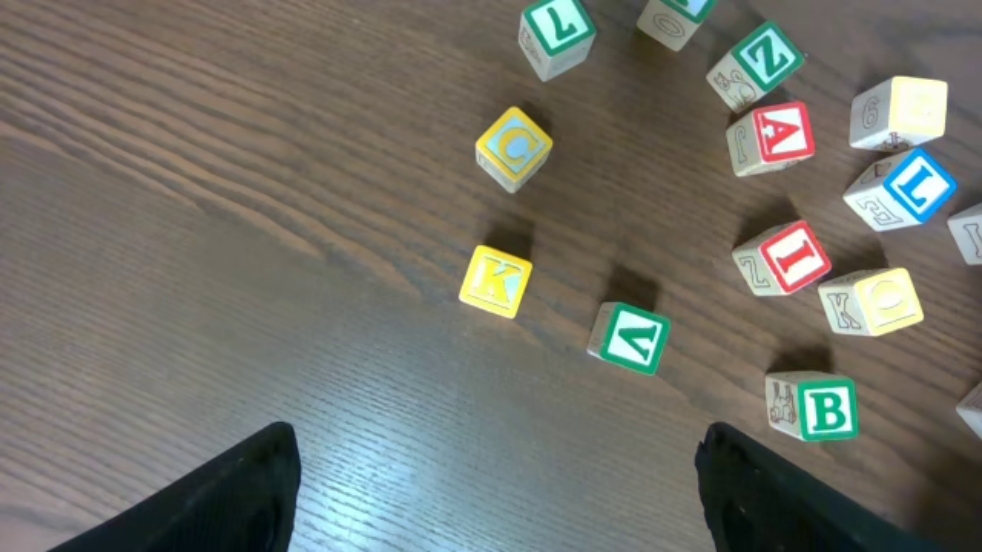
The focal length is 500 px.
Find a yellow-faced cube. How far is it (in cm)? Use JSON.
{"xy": [496, 281], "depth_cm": 25.1}
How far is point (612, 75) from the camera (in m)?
0.289
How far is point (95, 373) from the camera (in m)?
0.273
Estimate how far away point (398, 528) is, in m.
0.273
